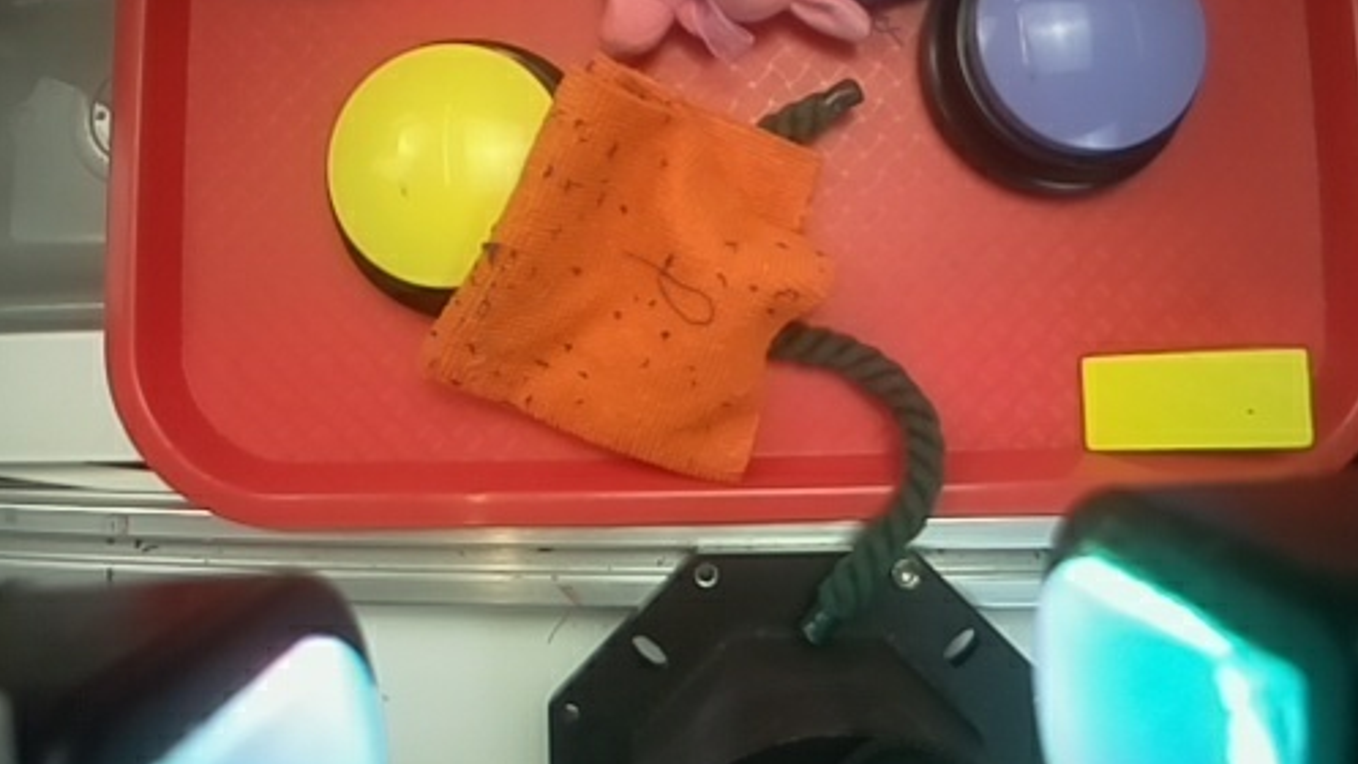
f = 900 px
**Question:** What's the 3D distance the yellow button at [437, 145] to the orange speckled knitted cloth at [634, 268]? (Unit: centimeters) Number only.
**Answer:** 6.5

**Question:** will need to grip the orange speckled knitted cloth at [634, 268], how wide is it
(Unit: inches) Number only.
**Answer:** 3.2

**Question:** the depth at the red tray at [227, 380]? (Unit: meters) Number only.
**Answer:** 0.281

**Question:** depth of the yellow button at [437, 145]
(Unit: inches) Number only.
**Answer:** 9.9

